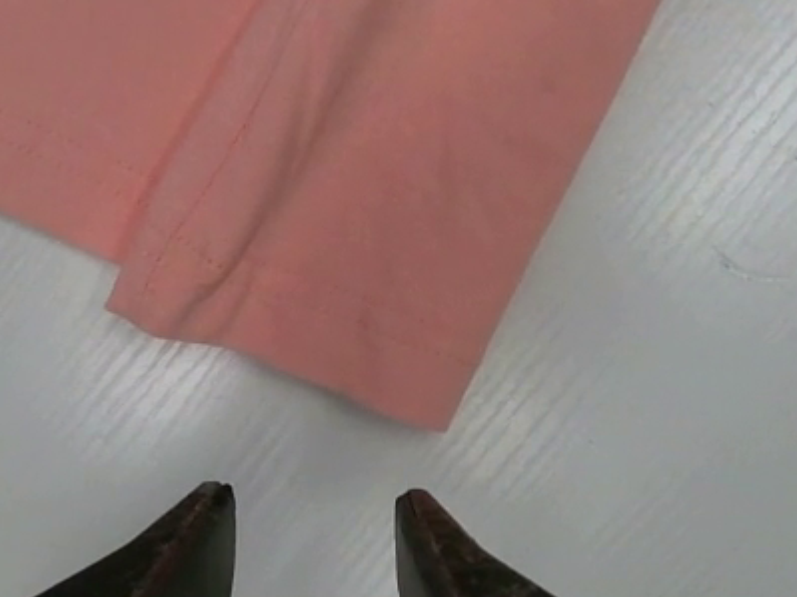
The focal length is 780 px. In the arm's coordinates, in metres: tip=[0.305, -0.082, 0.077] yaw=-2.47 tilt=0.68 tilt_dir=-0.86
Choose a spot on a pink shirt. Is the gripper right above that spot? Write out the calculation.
Pink shirt: pixel (314, 128)
Going straight down, the gripper lands at: (332, 425)
Error right in the image ≈ -0.004 m
Error up in the image ≈ 0.074 m
Image right, in the arm's axes = (cos(yaw), sin(yaw)) = (cos(-2.47), sin(-2.47)) = (-0.783, -0.622)
Image up, in the arm's axes = (-sin(yaw), cos(yaw)) = (0.622, -0.783)
Move = error right × image right + error up × image up = -0.004 × (-0.783, -0.622) + 0.074 × (0.622, -0.783) = (0.049, -0.055) m
New position = tip + move = (0.305, -0.082) + (0.049, -0.055) = (0.354, -0.137) m
Distance to move = √(0.049² + (-0.055)²) = 0.074 m
Lined up (within 0.02 m)? 0.074 ≥ 0.02, so no
